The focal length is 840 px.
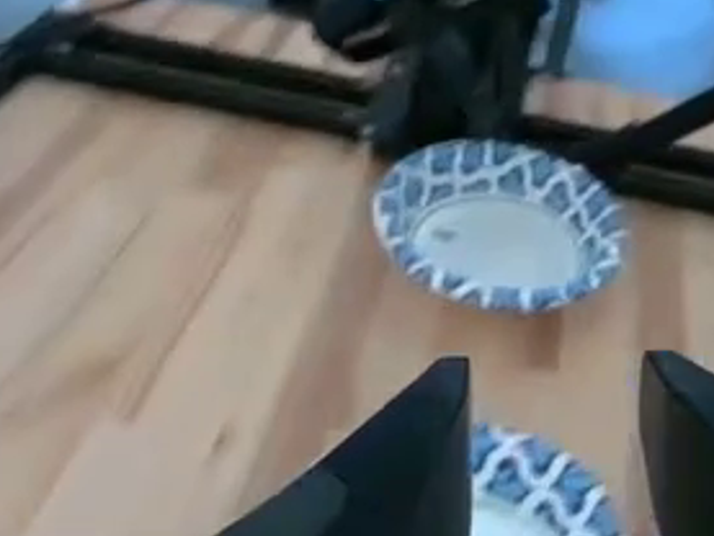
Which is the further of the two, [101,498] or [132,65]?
[132,65]

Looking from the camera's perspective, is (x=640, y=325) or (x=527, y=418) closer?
(x=527, y=418)

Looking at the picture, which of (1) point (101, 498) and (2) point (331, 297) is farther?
(2) point (331, 297)

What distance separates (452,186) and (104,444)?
0.317 m

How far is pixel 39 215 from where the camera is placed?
63.6cm

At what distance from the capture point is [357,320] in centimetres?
57.2

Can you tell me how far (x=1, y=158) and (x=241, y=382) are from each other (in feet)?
0.972

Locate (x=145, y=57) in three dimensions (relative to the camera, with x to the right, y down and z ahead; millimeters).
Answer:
(-190, -193, 791)

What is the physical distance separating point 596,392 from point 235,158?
0.350 meters

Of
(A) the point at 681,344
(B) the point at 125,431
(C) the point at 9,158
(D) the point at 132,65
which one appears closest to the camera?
(B) the point at 125,431

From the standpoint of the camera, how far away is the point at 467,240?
2.079ft

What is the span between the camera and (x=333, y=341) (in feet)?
1.836

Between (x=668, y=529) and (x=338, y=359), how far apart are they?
1.509 ft

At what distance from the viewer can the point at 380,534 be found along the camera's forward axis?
0.203ft

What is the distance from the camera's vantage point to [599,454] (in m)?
0.500

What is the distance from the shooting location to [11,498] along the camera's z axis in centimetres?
46.6

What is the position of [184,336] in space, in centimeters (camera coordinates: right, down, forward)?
(-10.8, 4.3, 55.6)

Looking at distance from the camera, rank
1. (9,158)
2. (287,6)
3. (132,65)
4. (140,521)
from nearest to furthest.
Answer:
(140,521)
(9,158)
(132,65)
(287,6)

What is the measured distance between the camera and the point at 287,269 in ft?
1.996

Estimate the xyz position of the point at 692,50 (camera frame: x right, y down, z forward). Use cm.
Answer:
(118.2, -77.0, 279.4)

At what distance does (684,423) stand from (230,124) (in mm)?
684

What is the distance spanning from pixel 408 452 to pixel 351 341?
1.592ft

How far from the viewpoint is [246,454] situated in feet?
1.615
